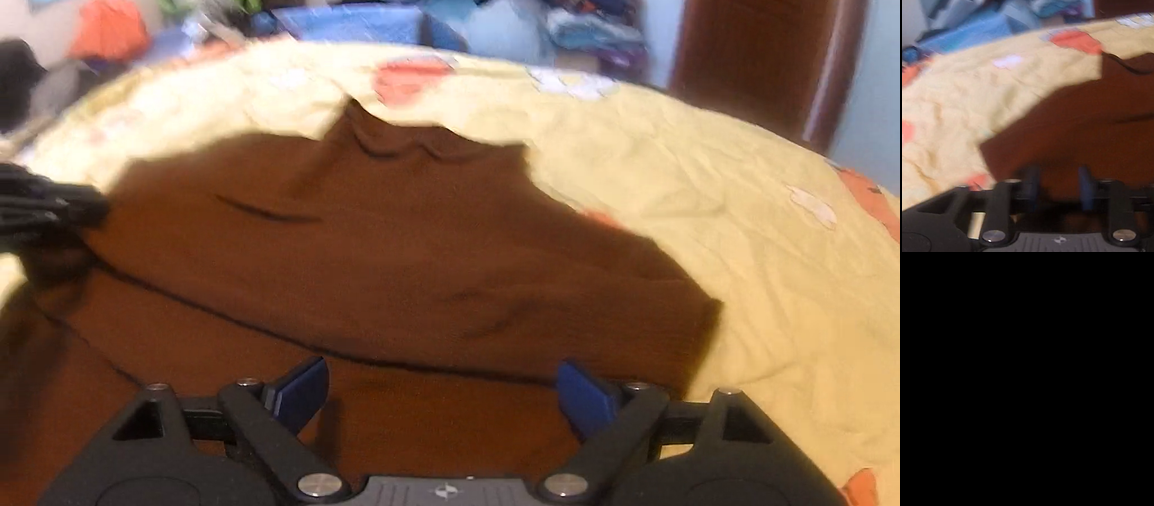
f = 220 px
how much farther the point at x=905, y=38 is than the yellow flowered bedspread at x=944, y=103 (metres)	1.859
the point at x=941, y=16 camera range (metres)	1.715
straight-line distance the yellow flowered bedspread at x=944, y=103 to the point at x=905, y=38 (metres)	2.487
